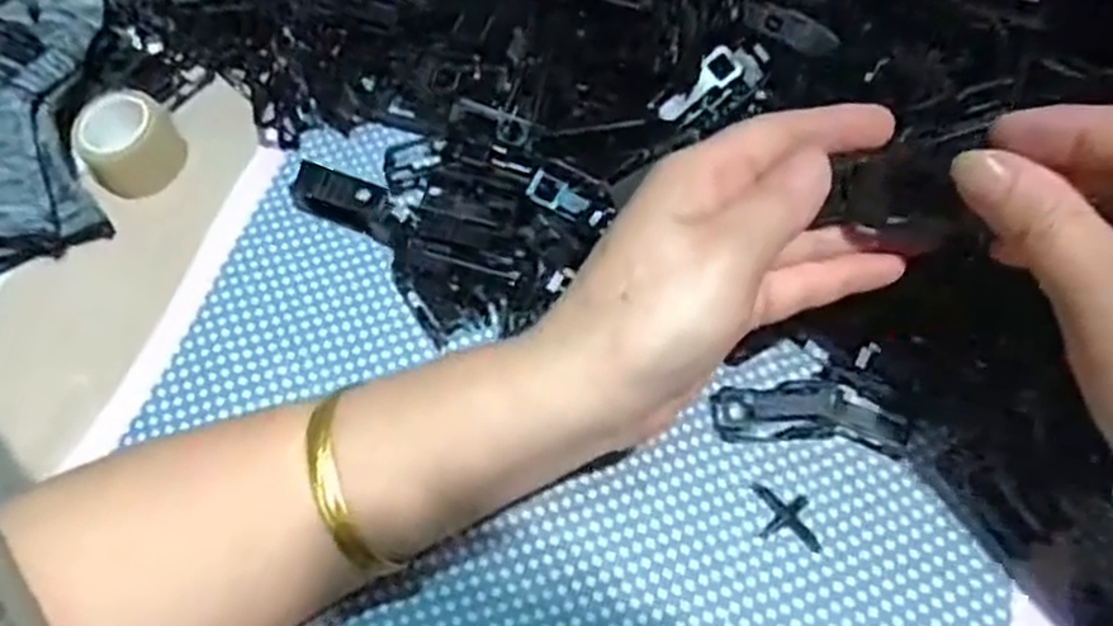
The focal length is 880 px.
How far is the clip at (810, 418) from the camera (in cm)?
31.2
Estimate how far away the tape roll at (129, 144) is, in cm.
36.5
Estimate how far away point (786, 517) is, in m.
0.29
